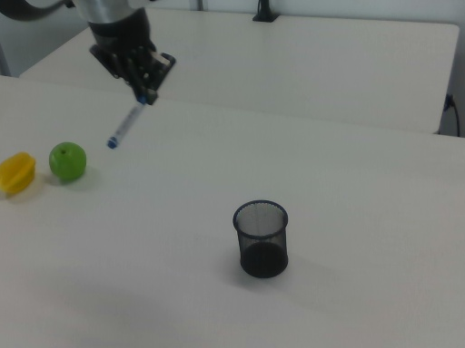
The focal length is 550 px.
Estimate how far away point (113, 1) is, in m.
0.64
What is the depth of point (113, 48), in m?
0.70
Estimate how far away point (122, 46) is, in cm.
69.4
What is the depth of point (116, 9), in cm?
64.4
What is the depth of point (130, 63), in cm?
73.6
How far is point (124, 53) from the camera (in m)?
0.74
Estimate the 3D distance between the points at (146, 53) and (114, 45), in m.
0.04
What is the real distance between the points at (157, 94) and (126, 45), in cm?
12.9
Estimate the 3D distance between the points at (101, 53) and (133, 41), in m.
0.10
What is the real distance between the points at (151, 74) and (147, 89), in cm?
2.2
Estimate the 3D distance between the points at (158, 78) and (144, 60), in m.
0.03
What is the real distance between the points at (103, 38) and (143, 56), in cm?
6.1
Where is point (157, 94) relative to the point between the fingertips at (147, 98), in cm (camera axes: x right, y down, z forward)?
1.6, -0.4, -1.7
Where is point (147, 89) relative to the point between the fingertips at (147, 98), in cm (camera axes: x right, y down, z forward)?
0.3, -1.1, -3.4
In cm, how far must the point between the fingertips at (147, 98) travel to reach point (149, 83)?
5.2
